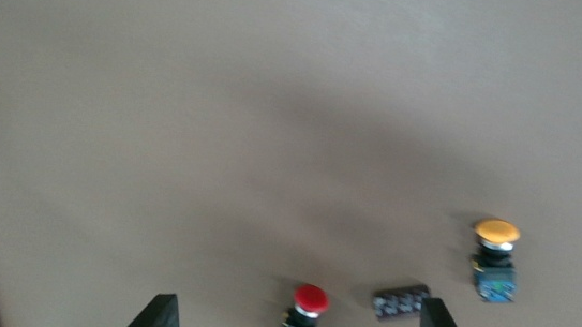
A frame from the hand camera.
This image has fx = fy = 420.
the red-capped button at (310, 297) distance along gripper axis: 28 cm
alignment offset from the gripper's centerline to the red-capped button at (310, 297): 1 cm to the left, then 13 cm down
